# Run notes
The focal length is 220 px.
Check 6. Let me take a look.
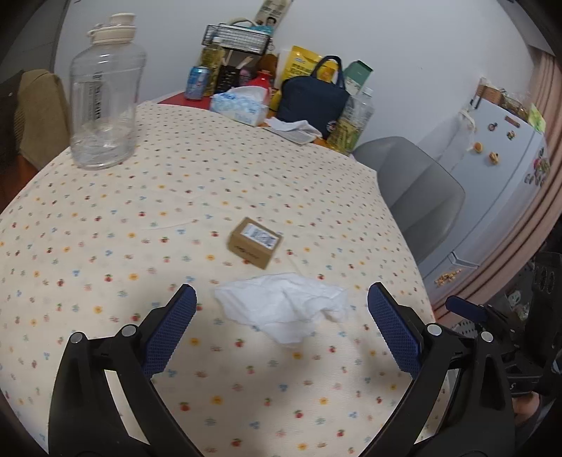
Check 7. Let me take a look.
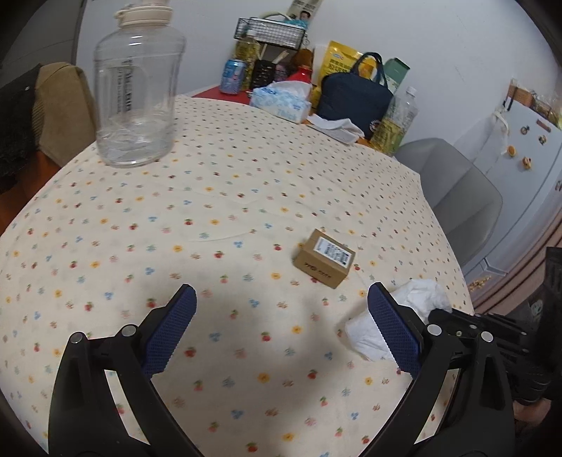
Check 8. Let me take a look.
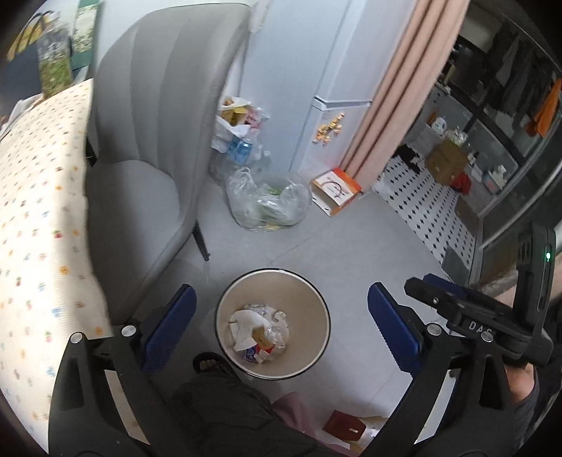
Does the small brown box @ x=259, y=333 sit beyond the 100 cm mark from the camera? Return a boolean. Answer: false
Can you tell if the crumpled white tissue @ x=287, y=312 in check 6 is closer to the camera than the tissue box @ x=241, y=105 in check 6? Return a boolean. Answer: true
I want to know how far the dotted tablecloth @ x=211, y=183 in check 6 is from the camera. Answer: approx. 29.1 cm
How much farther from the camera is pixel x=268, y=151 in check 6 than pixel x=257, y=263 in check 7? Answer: 24.9 cm
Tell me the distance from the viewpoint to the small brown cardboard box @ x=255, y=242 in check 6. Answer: approx. 20.8 cm
